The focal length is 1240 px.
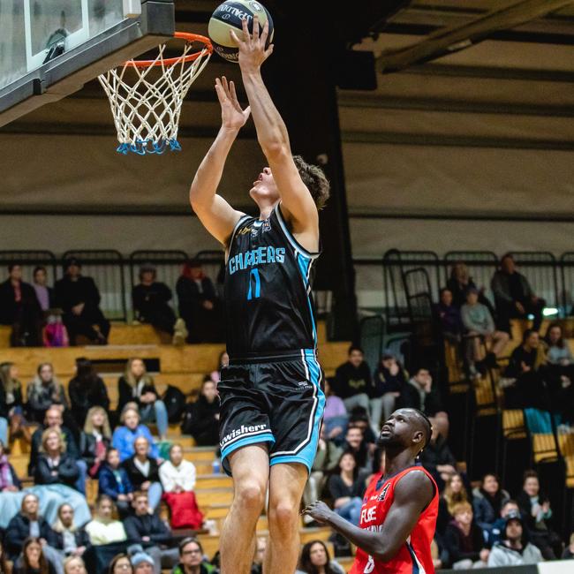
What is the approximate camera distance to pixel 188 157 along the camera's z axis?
21.1m

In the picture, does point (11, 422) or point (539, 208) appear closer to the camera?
point (11, 422)

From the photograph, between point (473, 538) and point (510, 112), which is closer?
point (473, 538)

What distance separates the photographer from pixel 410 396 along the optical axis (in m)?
18.1

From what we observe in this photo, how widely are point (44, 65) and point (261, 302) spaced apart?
69.3 inches

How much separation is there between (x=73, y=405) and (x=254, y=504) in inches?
432

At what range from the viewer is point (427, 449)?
17078mm

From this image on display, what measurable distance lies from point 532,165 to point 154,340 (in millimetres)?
8216

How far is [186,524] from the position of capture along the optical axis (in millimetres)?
15547

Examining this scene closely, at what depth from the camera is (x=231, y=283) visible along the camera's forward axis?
6.73 m

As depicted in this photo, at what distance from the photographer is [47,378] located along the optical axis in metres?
16.6

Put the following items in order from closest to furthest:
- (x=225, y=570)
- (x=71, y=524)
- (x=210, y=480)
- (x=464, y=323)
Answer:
(x=225, y=570) < (x=71, y=524) < (x=210, y=480) < (x=464, y=323)

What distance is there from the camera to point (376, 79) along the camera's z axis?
65.7 ft

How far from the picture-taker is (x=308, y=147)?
719 inches

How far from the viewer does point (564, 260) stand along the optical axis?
76.2 feet

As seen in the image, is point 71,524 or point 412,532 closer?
point 412,532

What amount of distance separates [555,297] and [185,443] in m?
8.50

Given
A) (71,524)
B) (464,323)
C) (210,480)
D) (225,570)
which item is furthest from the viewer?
(464,323)

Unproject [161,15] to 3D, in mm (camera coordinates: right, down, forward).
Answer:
(-612, -1321, 6059)

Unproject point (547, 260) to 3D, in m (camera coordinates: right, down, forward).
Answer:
(4.85, -0.50, 23.16)

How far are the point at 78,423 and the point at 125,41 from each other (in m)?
11.1

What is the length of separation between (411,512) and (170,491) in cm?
939

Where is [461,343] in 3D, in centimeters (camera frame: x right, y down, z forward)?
(283, 93, 2023)
